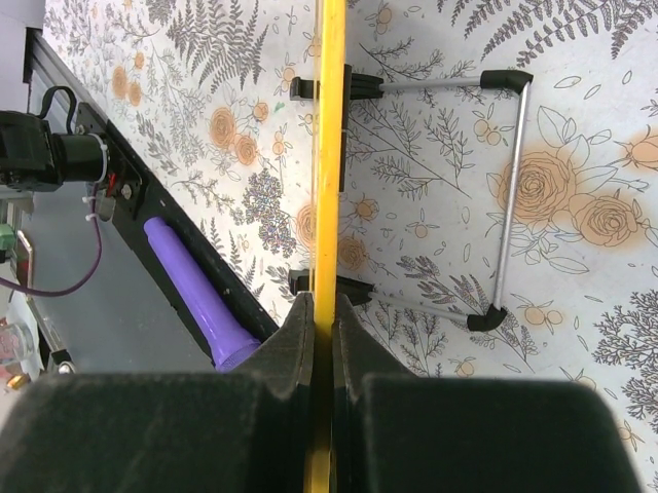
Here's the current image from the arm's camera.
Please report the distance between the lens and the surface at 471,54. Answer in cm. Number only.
24.5
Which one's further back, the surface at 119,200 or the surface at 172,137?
surface at 119,200
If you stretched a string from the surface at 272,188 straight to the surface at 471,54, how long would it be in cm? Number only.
19.5
